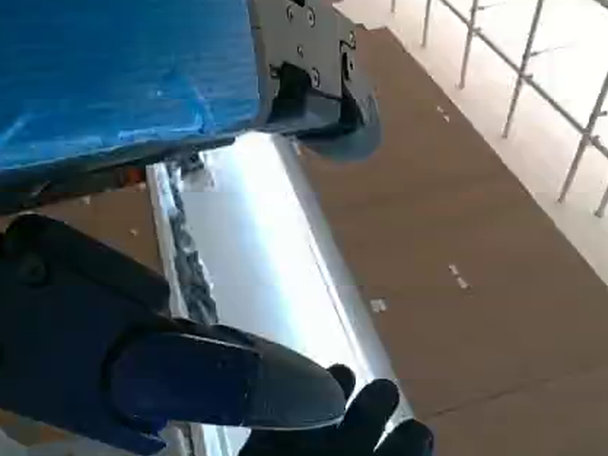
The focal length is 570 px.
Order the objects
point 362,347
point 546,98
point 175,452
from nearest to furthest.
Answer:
point 175,452
point 362,347
point 546,98

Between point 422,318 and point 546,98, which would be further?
point 546,98

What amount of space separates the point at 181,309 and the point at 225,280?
1.220 feet

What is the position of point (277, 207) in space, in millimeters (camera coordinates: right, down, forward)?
(-150, -112, 3199)

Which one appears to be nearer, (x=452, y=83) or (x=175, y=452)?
(x=175, y=452)

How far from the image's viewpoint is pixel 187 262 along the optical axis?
114.76 inches

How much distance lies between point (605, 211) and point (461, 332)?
1204 millimetres

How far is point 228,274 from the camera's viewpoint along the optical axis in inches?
115.60

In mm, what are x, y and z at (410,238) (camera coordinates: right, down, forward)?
(515, 52, 2825)

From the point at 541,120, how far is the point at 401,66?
0.918m

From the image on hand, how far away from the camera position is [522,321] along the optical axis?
2.483 m

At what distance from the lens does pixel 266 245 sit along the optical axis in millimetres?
3044

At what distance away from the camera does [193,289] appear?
2810mm

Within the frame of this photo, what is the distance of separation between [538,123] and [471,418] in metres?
2.043

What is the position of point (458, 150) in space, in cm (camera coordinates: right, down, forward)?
(84.3, -42.2, 319.5)

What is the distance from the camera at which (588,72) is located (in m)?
3.369

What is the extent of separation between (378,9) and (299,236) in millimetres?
2426

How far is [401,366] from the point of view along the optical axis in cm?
239.5

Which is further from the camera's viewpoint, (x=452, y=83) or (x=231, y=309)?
(x=452, y=83)

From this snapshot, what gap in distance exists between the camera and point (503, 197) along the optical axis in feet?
9.674

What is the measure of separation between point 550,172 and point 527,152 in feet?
0.641

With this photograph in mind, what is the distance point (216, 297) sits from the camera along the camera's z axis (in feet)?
9.334

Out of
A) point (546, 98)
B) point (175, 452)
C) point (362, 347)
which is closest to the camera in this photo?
point (175, 452)
